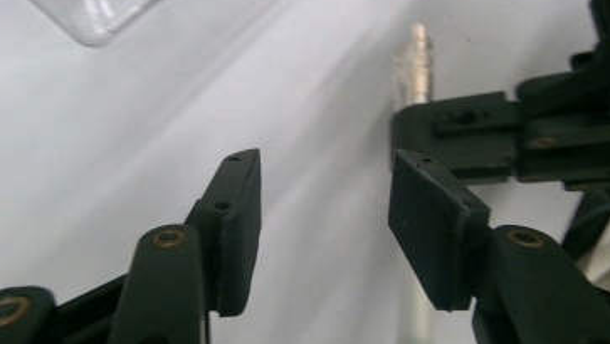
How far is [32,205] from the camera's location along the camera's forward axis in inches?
5.40

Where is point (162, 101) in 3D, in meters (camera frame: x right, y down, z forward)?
(-0.063, -0.031, 0.161)

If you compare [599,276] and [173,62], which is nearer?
[173,62]

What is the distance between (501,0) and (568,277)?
24.7 cm

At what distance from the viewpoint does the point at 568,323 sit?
0.05 meters

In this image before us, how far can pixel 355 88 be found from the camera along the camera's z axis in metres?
0.20

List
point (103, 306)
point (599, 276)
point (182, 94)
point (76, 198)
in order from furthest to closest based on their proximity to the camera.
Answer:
point (599, 276)
point (182, 94)
point (76, 198)
point (103, 306)

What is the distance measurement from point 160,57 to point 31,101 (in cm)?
5.4

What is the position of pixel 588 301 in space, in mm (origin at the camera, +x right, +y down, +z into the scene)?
(44, 20, 56)

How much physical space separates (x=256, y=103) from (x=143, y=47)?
2.18 inches

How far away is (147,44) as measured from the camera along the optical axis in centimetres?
16.4

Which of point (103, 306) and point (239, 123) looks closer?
point (103, 306)

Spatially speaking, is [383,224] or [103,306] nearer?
[103,306]

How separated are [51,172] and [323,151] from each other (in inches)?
4.59

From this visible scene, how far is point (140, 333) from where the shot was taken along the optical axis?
0.152 feet

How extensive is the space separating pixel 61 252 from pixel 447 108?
0.15m

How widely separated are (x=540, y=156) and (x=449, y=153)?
0.122ft

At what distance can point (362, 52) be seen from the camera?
0.663 feet

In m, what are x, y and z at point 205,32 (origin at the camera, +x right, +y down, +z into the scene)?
(-0.047, -0.066, 0.174)

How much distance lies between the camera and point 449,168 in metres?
0.12

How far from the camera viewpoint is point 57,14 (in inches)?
6.02

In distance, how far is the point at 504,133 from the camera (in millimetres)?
116

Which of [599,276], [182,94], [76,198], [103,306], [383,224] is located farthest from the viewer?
[599,276]
